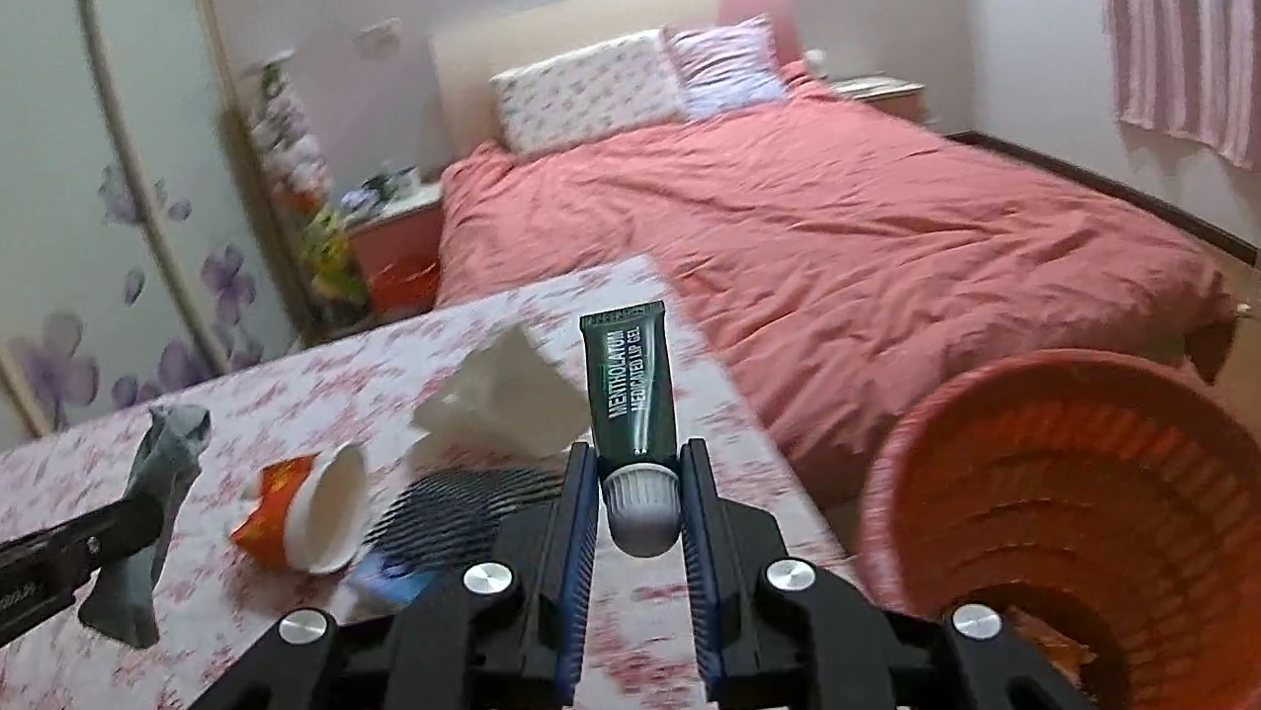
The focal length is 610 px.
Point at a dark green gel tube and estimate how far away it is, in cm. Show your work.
Location: (629, 391)
Opposite edges: (594, 436), (675, 426)
Size in the image = √((675 - 594)² + (436 - 426)²) = 82 px
Real size ≈ 1.6 cm
Distance from the camera = focal length × real size / size in the image = 610 × 1.6 / 82 = 11.9 cm
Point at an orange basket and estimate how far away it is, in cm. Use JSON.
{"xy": [1078, 488], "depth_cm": 32.3}
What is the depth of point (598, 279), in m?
0.520
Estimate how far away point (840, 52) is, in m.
2.440
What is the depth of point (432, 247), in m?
2.049
